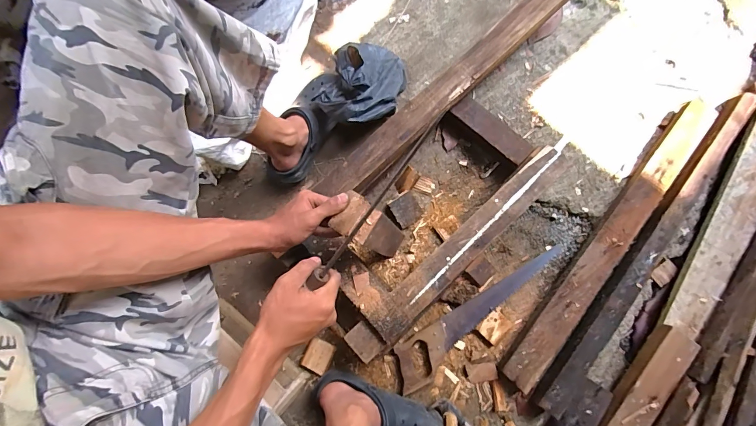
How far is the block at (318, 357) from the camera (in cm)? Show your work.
Edges: (325, 341), (310, 371)
Real span ≈ 7.0 cm
Span in the image = √((325 − 310)² + (371 − 341)²) = 34 px
Focal length ≈ 350 px
Distance = focal length × real span / span in the image = 350 × 7.0 / 34 = 72.1 cm
